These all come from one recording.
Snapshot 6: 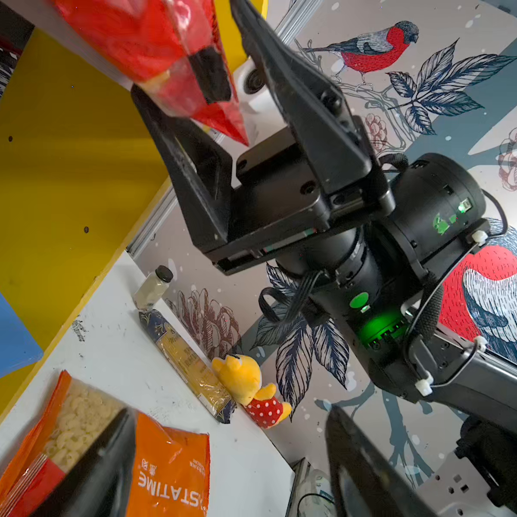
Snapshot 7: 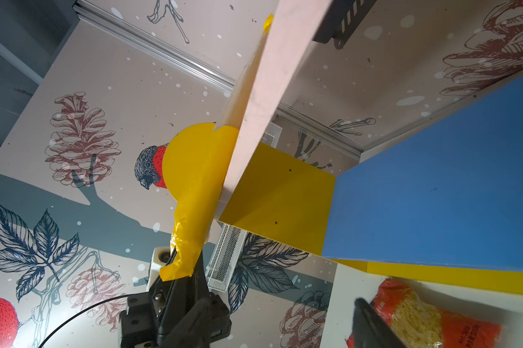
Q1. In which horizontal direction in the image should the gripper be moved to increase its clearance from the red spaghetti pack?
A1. left

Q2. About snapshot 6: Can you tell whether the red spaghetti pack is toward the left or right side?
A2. left

